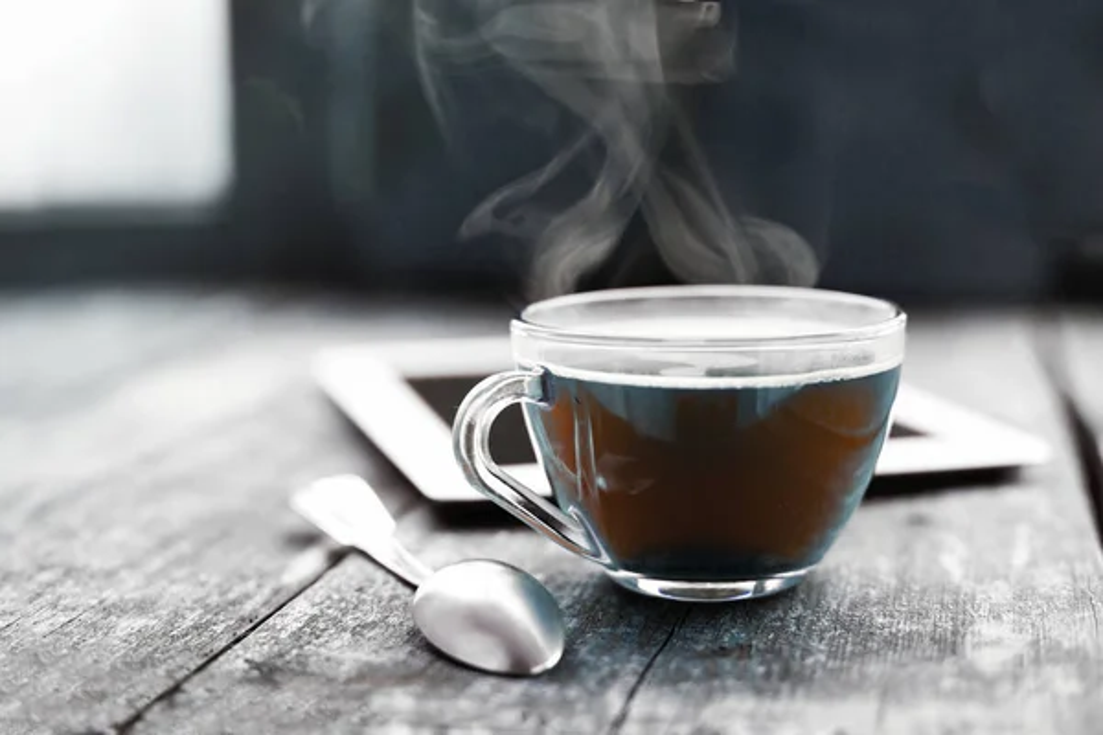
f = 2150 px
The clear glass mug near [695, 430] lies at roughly 49 centimetres from the camera.
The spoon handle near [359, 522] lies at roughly 57 centimetres from the camera.
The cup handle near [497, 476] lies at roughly 51 centimetres from the camera.
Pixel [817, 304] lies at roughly 55 centimetres from the camera.
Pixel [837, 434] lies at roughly 50 centimetres from the camera.
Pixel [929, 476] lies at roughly 63 centimetres from the camera.
